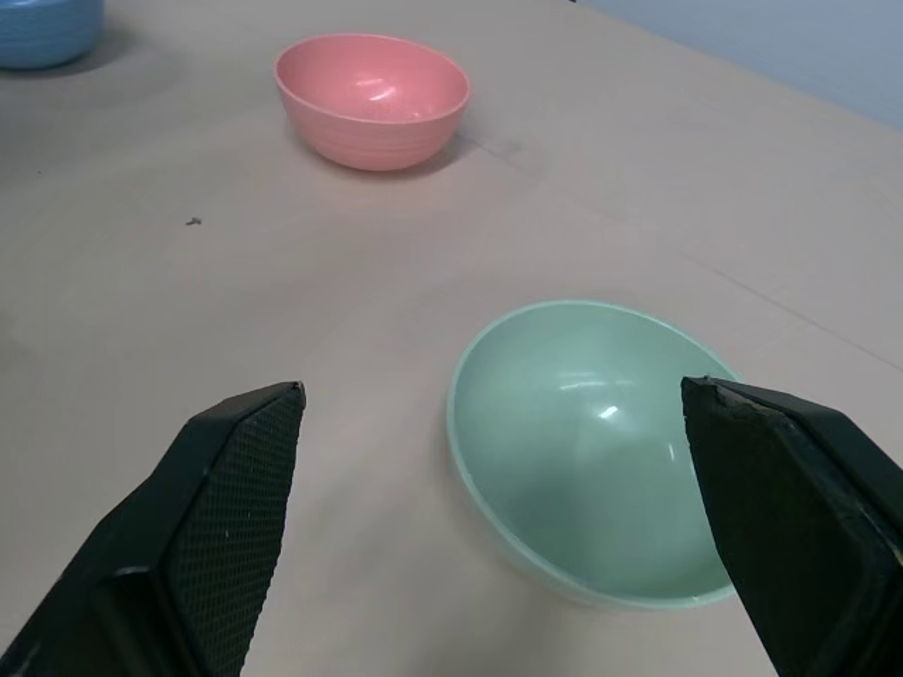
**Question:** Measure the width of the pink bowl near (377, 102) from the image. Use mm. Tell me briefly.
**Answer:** Somewhere near 125 millimetres.

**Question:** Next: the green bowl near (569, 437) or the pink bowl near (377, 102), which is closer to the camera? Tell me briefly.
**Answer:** Going with the green bowl.

